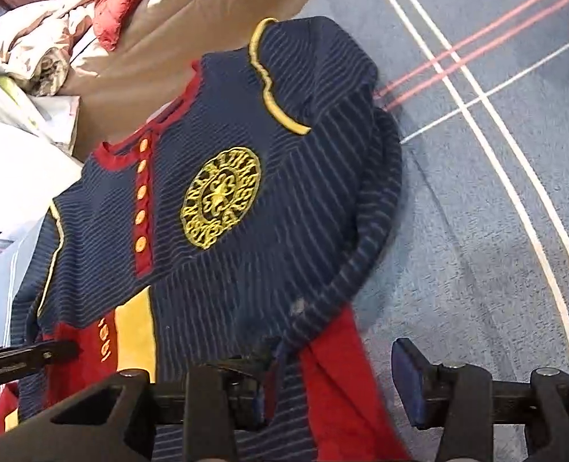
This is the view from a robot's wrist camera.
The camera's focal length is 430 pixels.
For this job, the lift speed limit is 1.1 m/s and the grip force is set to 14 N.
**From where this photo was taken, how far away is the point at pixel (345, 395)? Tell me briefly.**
18.3 cm or so.

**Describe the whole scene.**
A dark navy striped garment with red and yellow trim lies loosely folded, with a round yellow emblem on its front. Black gripper parts reach in along the bottom edge. More fabric is piled in the top left corner.

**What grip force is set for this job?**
14 N

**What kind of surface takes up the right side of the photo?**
It is a blue-grey, fabric-like surface crossed by white and reddish lines.

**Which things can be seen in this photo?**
A navy striped garment with red and yellow trim, some red fabric, a pile of pale and red cloth, a lined blue-grey surface and black gripper parts.

